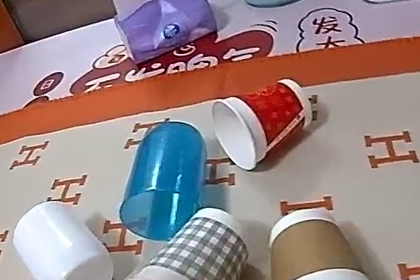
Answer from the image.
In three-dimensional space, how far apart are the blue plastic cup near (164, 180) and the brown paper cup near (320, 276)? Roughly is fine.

~16 centimetres

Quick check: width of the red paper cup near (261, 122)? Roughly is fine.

6 centimetres

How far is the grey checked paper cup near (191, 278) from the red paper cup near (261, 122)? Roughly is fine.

I'd say 17 centimetres.

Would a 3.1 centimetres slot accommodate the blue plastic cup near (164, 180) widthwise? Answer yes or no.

no

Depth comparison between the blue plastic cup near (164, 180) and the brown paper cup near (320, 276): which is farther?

The blue plastic cup.

